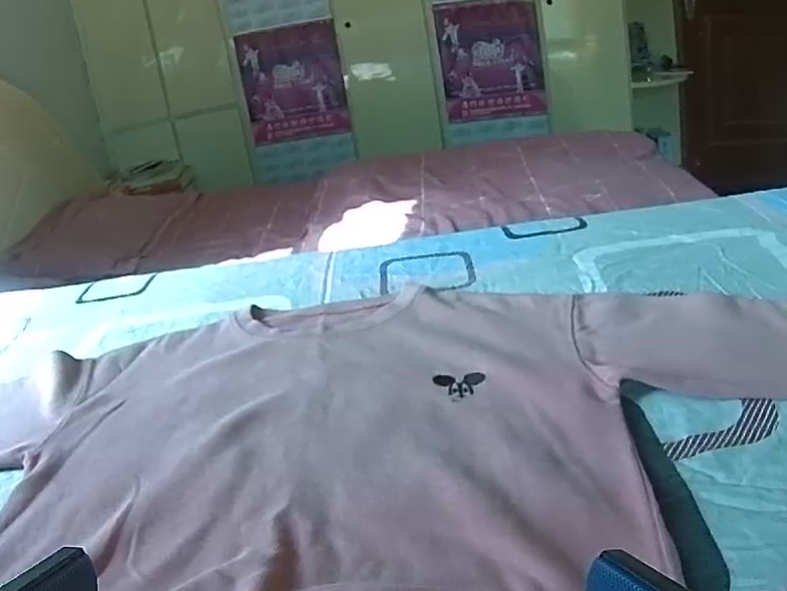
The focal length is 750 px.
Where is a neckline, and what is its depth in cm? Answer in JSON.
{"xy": [363, 313], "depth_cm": 77.4}
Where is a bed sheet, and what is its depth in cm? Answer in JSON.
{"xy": [762, 494], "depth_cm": 43.7}
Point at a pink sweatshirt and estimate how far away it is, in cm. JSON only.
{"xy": [341, 521], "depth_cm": 50.1}
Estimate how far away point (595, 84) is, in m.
2.634
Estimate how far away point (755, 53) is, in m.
2.877
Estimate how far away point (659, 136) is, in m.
2.982
